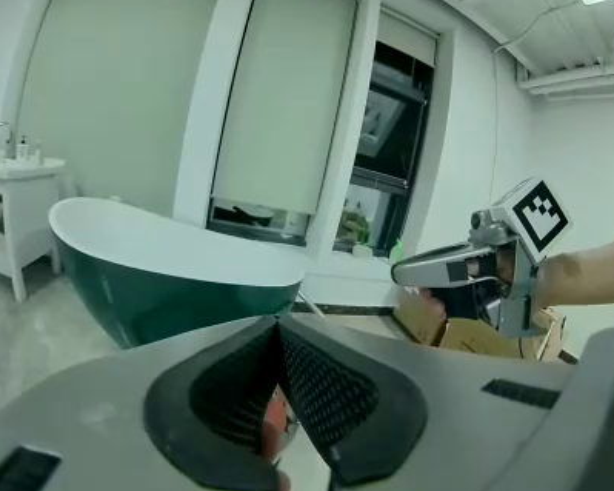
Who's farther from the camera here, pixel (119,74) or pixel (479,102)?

pixel (479,102)

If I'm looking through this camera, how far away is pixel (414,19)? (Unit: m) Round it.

1.3 metres

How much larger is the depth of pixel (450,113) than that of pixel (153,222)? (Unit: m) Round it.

0.4 metres

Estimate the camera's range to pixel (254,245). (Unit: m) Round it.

1.4 metres

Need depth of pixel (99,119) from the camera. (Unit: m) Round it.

1.0 metres

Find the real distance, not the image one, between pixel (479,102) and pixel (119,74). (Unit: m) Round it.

2.8 metres

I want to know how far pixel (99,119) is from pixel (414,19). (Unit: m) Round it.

2.6 metres

